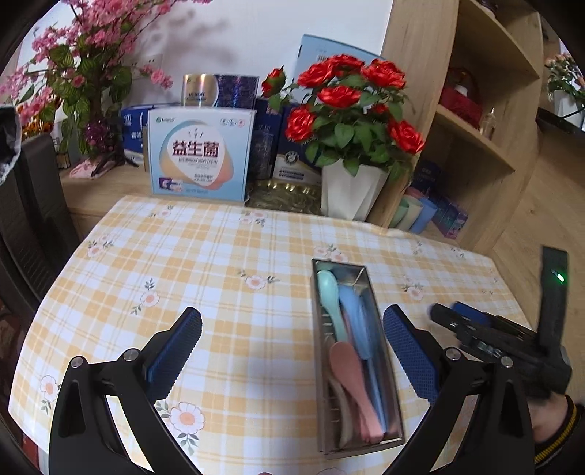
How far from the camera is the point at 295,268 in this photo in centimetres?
39.0

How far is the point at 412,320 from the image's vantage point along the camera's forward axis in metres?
0.34

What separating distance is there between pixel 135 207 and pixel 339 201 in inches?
19.00

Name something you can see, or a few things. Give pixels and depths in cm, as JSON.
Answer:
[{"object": "pink spoon", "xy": [347, 369], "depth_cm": 24.2}, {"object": "steel tray", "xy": [380, 347], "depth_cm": 25.5}, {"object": "green spoon", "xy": [329, 296], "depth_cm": 33.6}, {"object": "box", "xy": [201, 157], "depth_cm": 49.2}, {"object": "blue spoon", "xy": [356, 318], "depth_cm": 30.8}]

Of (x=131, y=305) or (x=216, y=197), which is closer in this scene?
(x=131, y=305)

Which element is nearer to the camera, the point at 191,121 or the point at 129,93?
the point at 191,121

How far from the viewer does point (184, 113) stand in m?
0.42

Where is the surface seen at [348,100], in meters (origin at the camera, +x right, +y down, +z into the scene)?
(0.092, -0.228, 0.300)

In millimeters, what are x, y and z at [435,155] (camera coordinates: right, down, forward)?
(592, -360, 735)

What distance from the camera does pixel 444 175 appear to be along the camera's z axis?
769mm

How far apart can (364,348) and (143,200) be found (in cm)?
55.0

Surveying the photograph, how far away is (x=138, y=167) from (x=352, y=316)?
0.83 meters

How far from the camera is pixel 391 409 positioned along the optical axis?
18.7 centimetres

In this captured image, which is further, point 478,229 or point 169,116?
point 478,229

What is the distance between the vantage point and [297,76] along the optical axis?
0.54m

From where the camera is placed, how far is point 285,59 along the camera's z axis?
56.0cm

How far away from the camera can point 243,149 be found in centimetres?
49.2

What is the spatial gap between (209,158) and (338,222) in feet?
1.15
